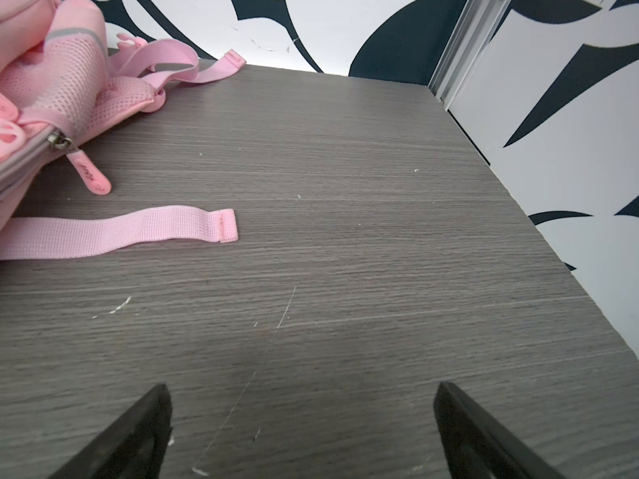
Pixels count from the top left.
Say the depth of point (402,411).
Approximately 14.4 cm.
Which is closer: point (628,104), point (251,21)?
The nearer one is point (628,104).
Answer this for the image: point (491,13) closer to the camera than point (269,206)? Return a boolean.
false
How far apart, point to point, are point (525,72) and point (251,21)?
Straight line: 34.4 cm.
